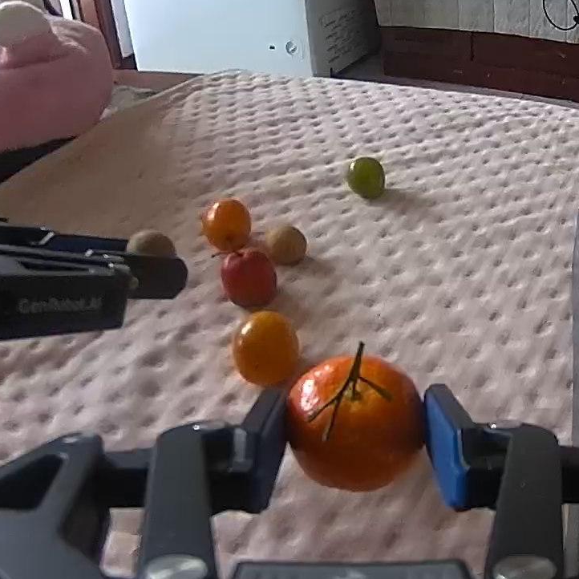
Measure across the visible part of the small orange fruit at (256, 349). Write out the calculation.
Physical size ≈ 3.1 cm
Endpoints: (231, 353), (298, 344)
Apparent size = √((298 − 231)² + (353 − 344)²) = 68 px
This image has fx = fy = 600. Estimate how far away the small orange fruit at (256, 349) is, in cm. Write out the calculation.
Distance = focal length × physical size ÷ apparent size = 600 × 3.1 ÷ 68 = 27.4 cm
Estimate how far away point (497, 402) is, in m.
0.26
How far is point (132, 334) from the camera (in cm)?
31.2
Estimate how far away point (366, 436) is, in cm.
12.5
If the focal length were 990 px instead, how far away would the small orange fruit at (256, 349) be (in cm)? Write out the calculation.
Distance = focal length × physical size ÷ apparent size = 990 × 3.1 ÷ 68 = 45.1 cm
